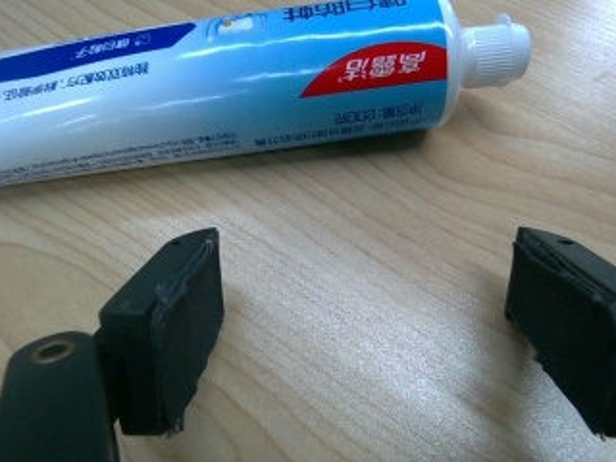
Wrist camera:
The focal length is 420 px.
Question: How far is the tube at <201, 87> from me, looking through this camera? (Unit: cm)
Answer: 10.6 centimetres

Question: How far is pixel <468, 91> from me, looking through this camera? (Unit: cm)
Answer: 14.0 centimetres

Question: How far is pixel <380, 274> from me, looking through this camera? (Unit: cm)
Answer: 10.9 centimetres

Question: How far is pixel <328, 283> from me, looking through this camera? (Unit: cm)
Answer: 10.9 centimetres

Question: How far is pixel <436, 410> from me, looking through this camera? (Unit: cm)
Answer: 9.2 centimetres

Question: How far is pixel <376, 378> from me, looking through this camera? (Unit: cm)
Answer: 9.6 centimetres

